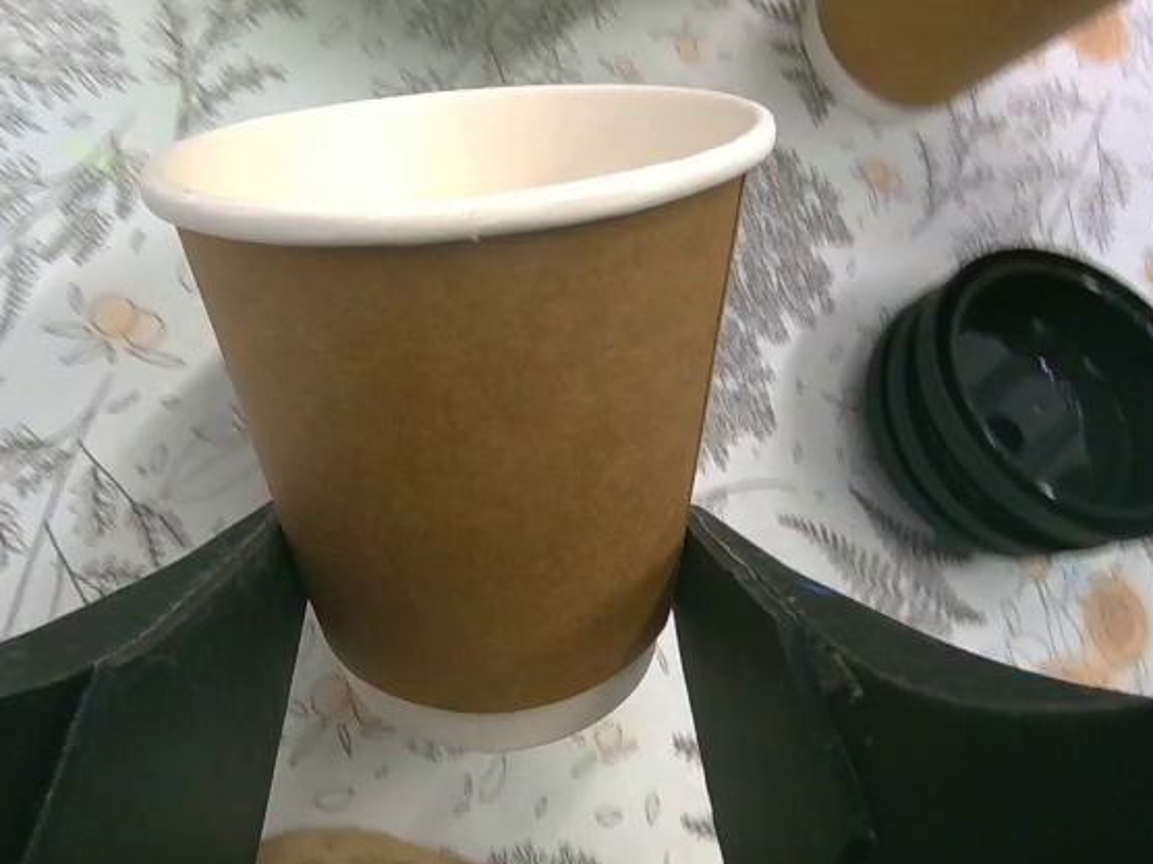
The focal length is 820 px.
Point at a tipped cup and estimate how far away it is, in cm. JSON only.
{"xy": [473, 363], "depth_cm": 8.8}
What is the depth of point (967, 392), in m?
0.212
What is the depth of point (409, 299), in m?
0.083
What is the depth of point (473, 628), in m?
0.113
